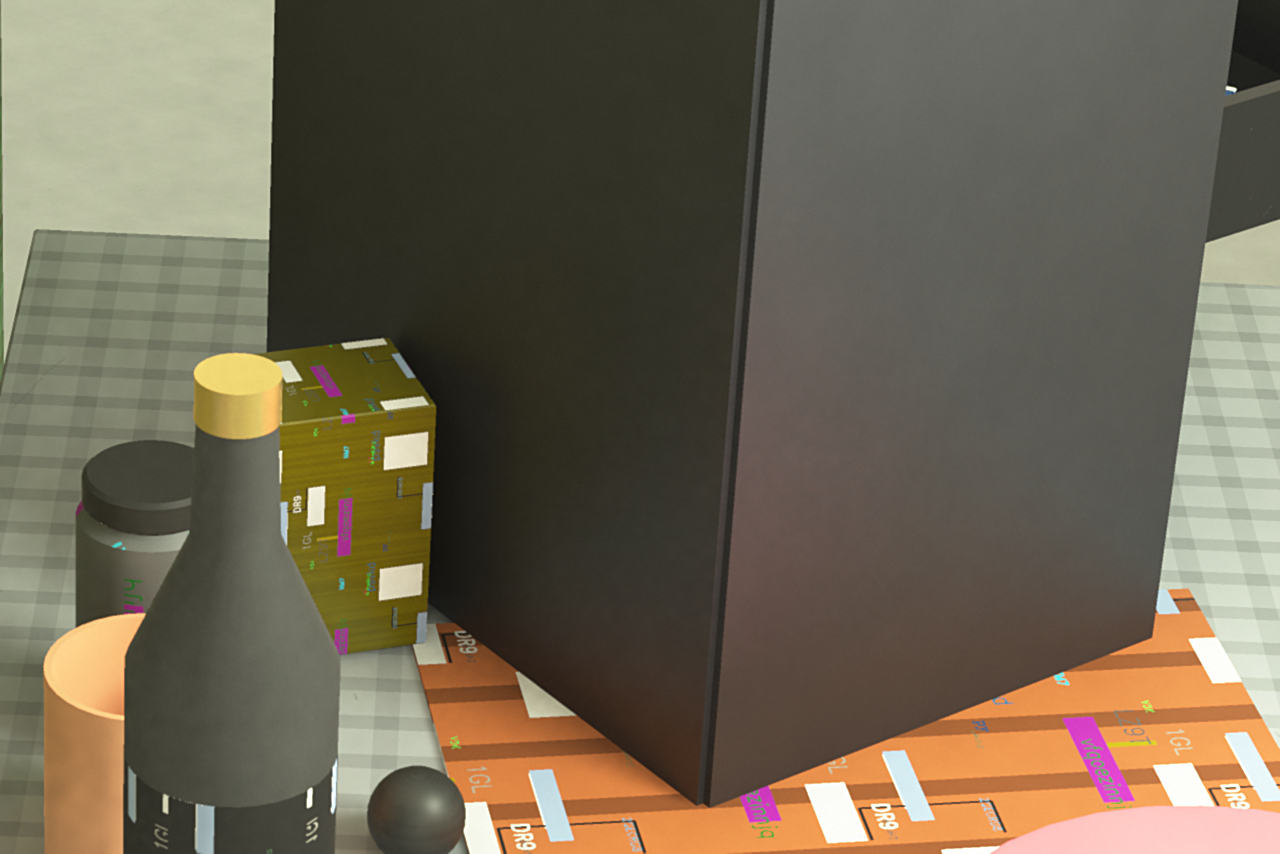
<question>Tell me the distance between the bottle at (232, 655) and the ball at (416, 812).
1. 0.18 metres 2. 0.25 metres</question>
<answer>2. 0.25 metres</answer>
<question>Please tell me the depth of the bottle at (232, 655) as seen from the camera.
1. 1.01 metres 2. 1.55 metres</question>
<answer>2. 1.55 metres</answer>
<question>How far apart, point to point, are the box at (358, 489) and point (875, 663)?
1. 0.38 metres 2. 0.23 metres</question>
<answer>2. 0.23 metres</answer>
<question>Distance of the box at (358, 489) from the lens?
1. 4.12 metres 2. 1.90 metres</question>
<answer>2. 1.90 metres</answer>
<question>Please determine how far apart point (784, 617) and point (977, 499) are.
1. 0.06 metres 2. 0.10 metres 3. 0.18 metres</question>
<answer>2. 0.10 metres</answer>
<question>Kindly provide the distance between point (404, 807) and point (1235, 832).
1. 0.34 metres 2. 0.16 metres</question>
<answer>1. 0.34 metres</answer>
